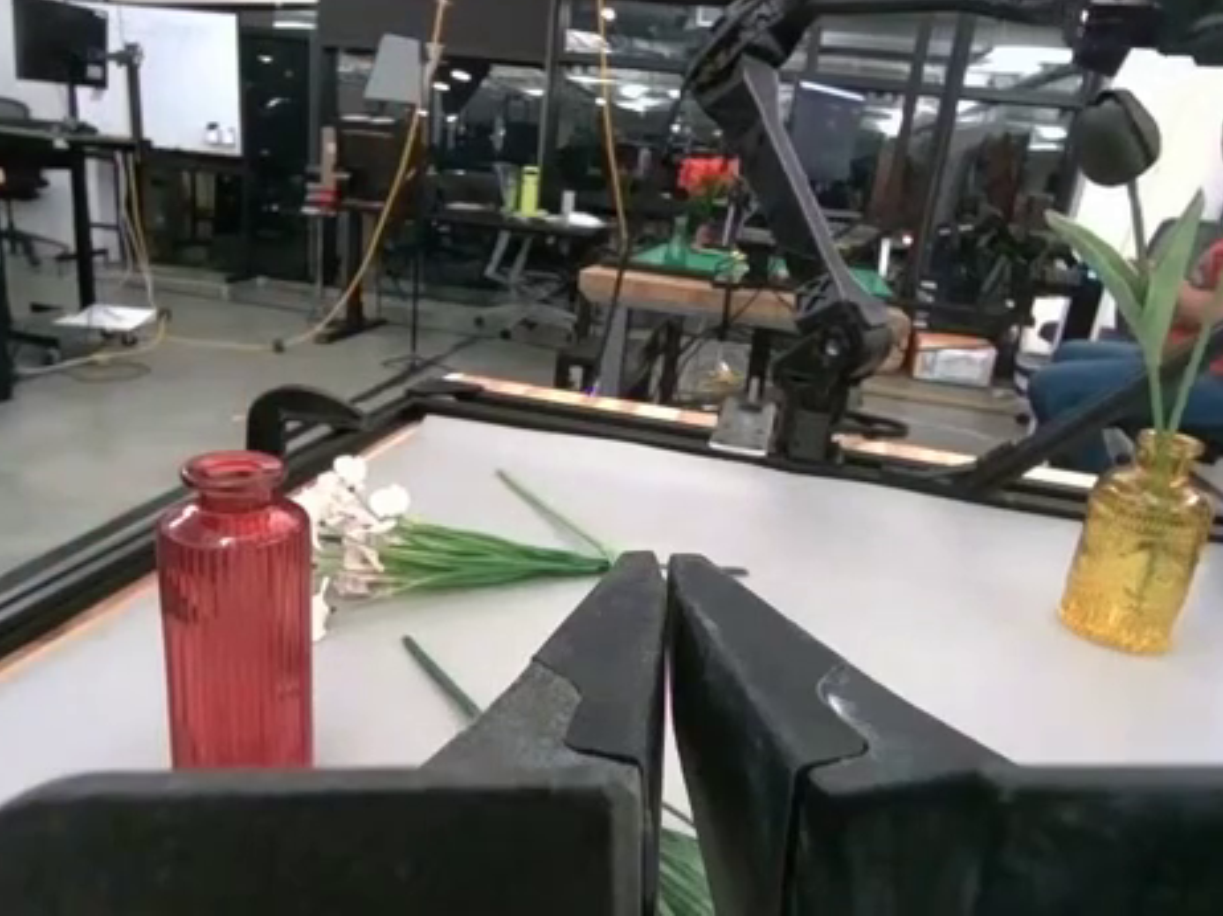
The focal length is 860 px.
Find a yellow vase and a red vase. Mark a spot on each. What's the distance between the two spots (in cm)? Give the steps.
Yellow vase: at (1147, 509), depth ≈ 49.8 cm
Red vase: at (236, 533), depth ≈ 28.7 cm
Difference across the image ≈ 44.6 cm
Depth difference = 49.8 − 28.7 = 21.1 cm
Distance = √(difference across the image² + depth difference²) = √(44.6² + 21.1²) = 49.3 cm
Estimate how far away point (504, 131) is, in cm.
476.2
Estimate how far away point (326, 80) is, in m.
4.951
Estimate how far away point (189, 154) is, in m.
4.989
